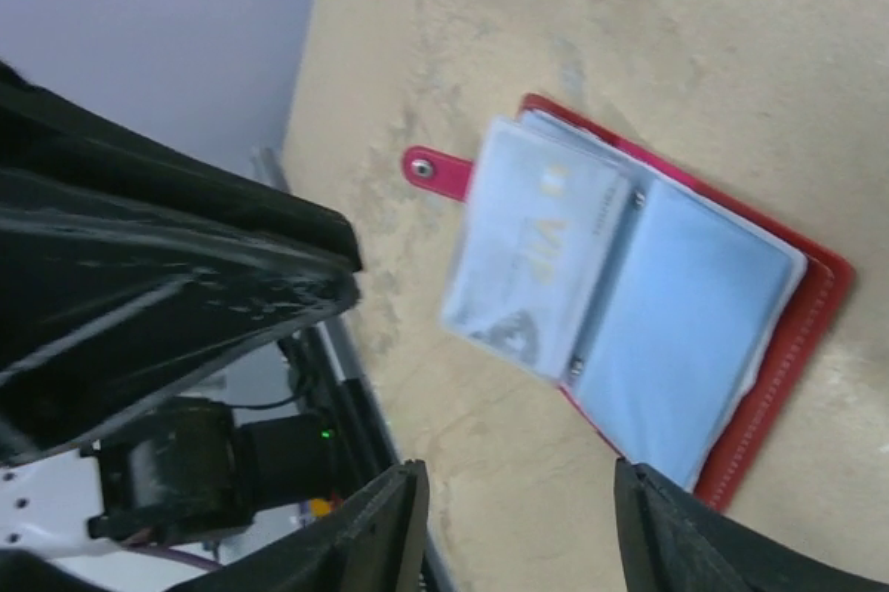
How far does the pale grey credit card lie from the point of view of this shot? Answer in a sentence. It's 244 mm away.
How long is it, the pale grey credit card? Answer in a sentence. My estimate is 87 mm.
